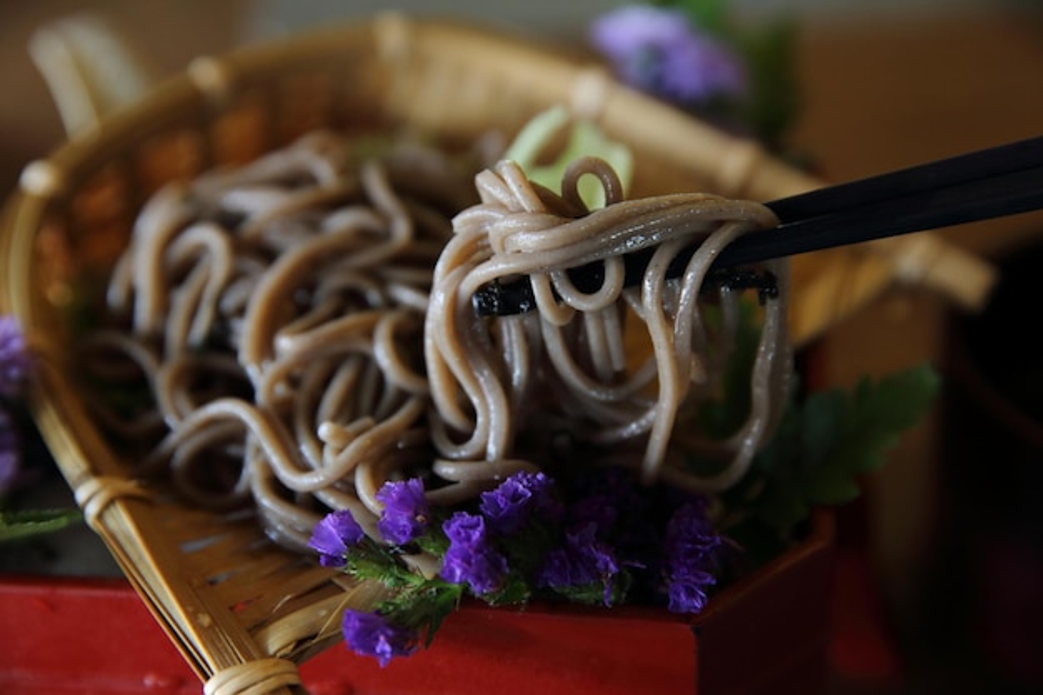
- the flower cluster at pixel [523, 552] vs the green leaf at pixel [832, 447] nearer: the flower cluster
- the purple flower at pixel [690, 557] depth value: 11 inches
